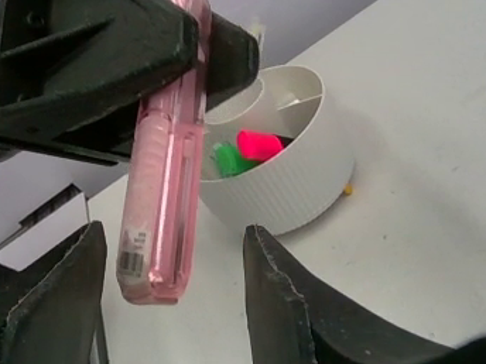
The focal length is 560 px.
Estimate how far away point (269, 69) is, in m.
0.527
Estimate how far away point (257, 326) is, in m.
0.116
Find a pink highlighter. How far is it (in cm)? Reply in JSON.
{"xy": [166, 158], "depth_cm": 14.2}
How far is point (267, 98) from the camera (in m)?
0.458
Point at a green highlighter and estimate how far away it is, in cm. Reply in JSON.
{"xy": [232, 162], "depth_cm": 43.0}
